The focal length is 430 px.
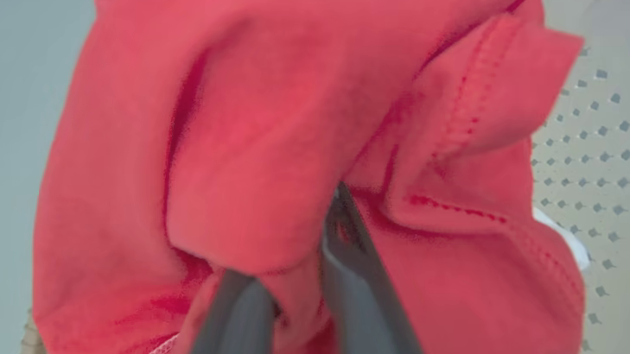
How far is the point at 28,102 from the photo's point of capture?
0.353 meters

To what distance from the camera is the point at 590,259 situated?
183mm

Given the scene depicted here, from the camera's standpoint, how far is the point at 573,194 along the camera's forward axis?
0.660 feet

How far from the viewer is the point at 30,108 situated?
0.353m

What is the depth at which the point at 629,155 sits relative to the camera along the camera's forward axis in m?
0.169

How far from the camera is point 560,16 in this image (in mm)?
172

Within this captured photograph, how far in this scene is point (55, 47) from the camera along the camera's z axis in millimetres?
353
